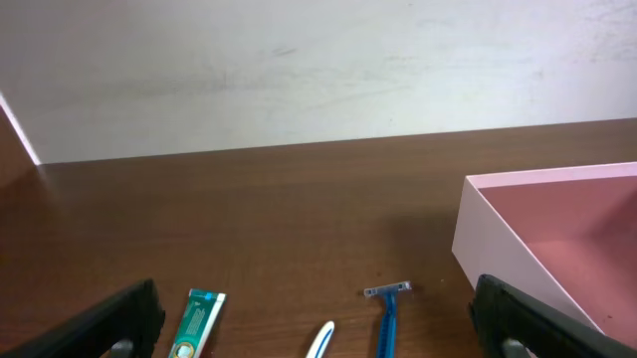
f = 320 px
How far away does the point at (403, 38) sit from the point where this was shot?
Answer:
53.3 cm
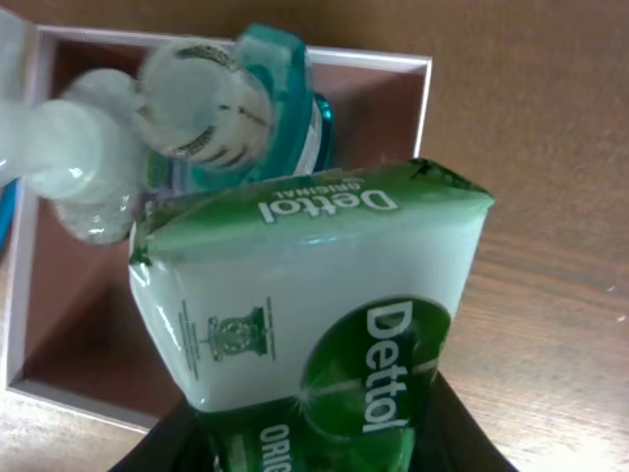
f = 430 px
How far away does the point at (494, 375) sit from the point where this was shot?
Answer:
27.2 cm
